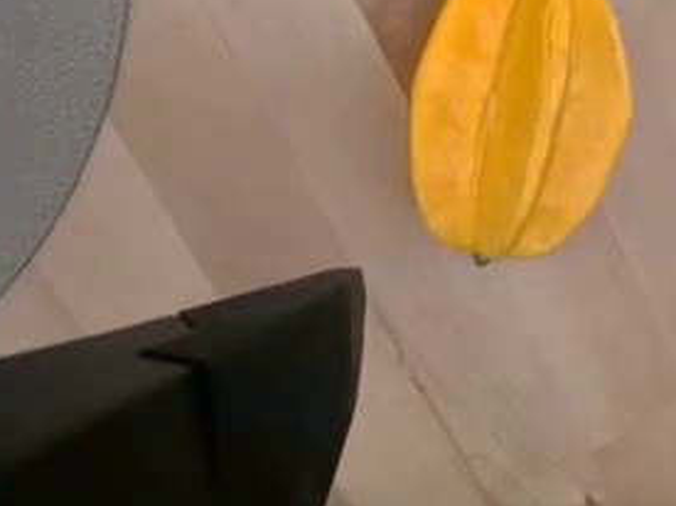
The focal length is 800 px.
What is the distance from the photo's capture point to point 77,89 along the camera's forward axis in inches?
10.79

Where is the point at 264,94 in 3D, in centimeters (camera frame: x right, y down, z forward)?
(-2.5, -5.5, 28.0)

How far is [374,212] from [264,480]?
0.215 meters

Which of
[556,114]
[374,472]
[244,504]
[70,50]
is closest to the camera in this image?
[244,504]

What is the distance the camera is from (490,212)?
242mm

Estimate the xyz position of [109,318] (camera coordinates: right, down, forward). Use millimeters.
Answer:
(-79, 22, 297)

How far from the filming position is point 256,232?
0.961 feet

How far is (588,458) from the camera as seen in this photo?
1.084ft

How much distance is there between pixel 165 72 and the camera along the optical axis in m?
0.275

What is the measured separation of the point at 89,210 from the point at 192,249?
37 mm

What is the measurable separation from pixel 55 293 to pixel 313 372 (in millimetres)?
218

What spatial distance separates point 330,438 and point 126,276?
20.6cm

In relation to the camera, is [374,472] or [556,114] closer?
[556,114]

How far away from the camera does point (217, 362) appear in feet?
0.243

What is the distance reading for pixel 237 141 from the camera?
283mm

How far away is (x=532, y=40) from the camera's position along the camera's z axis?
22.8 cm

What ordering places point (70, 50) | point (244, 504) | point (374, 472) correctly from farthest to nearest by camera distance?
point (374, 472) → point (70, 50) → point (244, 504)

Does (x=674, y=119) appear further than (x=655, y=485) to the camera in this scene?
No

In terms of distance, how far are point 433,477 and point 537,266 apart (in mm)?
95

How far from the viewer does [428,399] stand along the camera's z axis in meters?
0.317

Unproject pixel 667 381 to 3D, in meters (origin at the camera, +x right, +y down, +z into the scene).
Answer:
(0.137, 0.054, 0.324)

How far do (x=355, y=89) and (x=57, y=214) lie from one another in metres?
0.109
